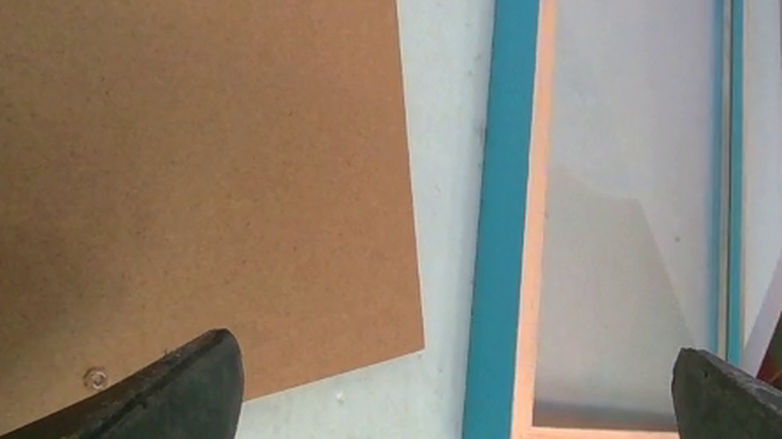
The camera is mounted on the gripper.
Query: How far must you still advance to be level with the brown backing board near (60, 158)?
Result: 3.4 cm in the pointing direction.
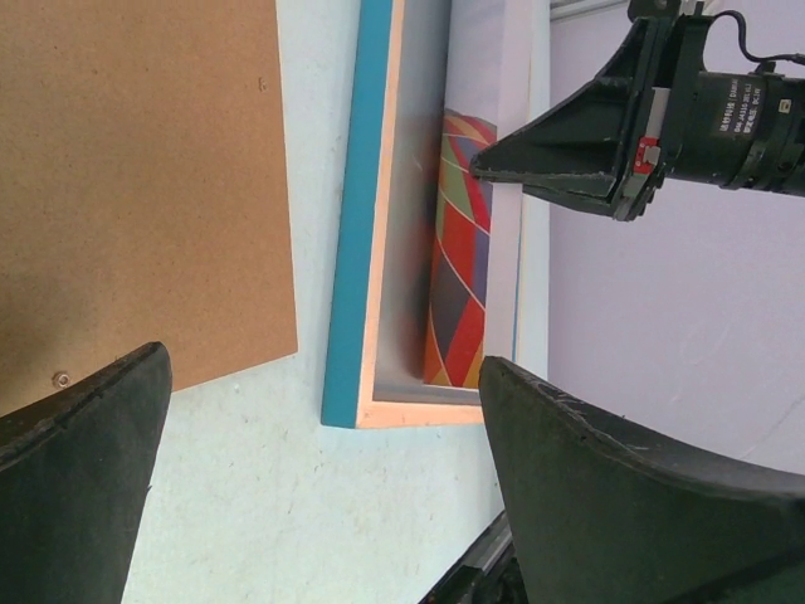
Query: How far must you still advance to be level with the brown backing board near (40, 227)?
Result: 2.9 cm in the pointing direction.
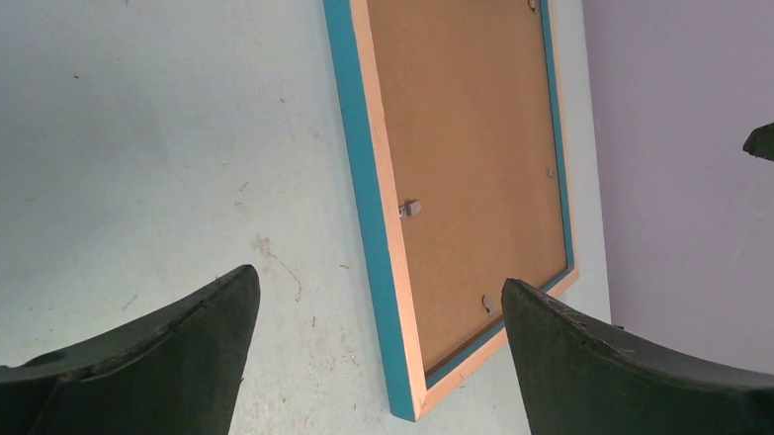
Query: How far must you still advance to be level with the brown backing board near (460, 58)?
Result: 24.7 cm in the pointing direction.
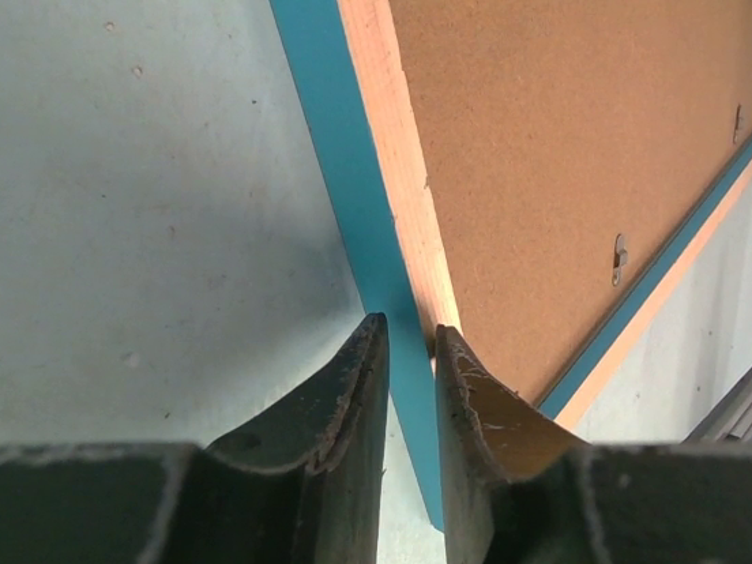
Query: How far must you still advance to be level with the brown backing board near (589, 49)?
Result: 11.8 cm in the pointing direction.
